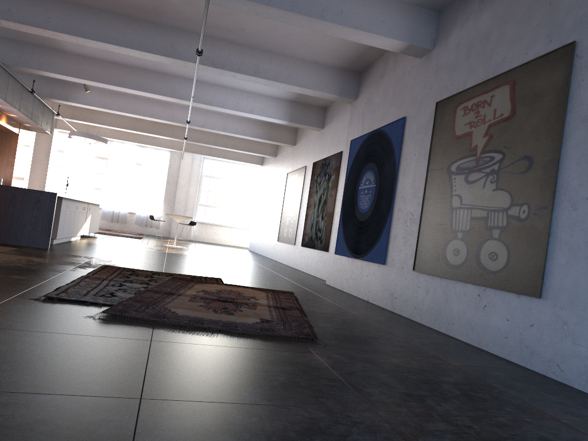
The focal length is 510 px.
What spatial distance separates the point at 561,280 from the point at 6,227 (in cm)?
834

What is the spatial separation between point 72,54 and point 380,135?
7.10 m

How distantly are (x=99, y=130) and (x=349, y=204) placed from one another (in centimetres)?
1361

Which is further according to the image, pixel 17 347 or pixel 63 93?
pixel 63 93

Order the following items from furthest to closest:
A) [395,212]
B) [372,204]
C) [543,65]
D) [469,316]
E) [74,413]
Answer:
[372,204] → [395,212] → [469,316] → [543,65] → [74,413]

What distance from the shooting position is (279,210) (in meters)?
15.9

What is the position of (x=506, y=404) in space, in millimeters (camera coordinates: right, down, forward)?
(1112, 1006, 2958)

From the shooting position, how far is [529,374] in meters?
3.90

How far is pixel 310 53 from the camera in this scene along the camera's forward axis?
8.76 m

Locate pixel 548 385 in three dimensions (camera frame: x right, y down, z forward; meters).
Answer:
(1.67, 1.10, 3.64)

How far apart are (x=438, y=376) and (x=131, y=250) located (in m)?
9.18

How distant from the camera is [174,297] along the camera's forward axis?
5010 mm

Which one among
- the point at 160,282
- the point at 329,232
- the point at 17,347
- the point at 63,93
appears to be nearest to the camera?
the point at 17,347

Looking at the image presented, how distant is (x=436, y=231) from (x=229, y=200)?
18.3m

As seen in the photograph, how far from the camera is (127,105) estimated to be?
1378 centimetres

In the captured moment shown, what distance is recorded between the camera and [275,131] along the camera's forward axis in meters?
14.9

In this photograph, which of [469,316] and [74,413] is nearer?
[74,413]

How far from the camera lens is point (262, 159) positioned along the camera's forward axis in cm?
2059

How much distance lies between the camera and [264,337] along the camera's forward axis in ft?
12.7

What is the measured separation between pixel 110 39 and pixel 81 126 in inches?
463

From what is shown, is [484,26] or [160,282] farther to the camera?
[160,282]

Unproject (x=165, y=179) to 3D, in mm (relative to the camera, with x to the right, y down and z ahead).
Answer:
(-6588, -2291, 22327)

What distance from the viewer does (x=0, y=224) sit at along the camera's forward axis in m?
8.40
